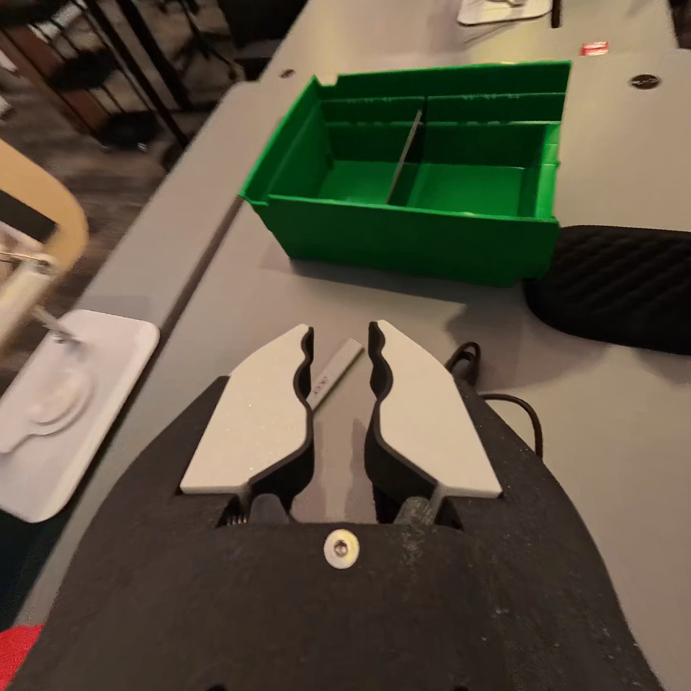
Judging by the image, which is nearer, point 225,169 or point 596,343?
point 596,343

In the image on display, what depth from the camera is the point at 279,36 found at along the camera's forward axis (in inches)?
40.50

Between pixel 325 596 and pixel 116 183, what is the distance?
2.570 metres

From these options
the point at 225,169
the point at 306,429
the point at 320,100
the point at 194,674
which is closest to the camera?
the point at 194,674

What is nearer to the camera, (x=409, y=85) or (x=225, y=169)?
(x=409, y=85)

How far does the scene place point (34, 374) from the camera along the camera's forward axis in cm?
36.0

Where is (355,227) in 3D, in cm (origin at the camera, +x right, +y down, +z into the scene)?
(1.0, -11.4, 28.1)

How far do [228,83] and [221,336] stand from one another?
2.670 meters

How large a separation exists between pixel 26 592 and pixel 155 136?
2635mm

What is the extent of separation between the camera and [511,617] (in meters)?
0.042

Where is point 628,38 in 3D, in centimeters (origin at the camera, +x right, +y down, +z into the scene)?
(47.6, -51.6, 48.7)

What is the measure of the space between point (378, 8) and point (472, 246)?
2.786ft

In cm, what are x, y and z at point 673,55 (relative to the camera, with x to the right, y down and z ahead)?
(45.8, -40.5, 40.5)

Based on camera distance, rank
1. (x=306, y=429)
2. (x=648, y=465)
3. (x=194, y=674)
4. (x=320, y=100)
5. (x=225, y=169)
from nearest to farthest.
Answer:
(x=194, y=674), (x=306, y=429), (x=648, y=465), (x=320, y=100), (x=225, y=169)

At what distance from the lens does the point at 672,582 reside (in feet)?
0.644

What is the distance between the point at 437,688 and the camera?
1.44 inches

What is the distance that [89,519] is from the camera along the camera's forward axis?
0.919 ft

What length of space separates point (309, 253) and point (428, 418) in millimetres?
312

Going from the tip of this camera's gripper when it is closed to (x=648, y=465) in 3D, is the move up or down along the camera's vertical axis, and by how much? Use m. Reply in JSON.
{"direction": "down", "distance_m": 0.101}

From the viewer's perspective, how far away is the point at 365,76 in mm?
341

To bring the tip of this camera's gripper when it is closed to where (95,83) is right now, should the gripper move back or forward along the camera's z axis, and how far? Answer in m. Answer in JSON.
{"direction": "forward", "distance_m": 1.455}

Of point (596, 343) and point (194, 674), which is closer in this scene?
point (194, 674)

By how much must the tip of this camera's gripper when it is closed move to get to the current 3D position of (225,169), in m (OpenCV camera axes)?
(-0.200, -0.286, 0.341)

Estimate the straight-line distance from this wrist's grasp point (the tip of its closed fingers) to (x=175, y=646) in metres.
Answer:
0.118

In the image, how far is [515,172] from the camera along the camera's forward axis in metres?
0.366

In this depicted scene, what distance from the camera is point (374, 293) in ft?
1.094

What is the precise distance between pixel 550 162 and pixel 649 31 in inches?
18.99
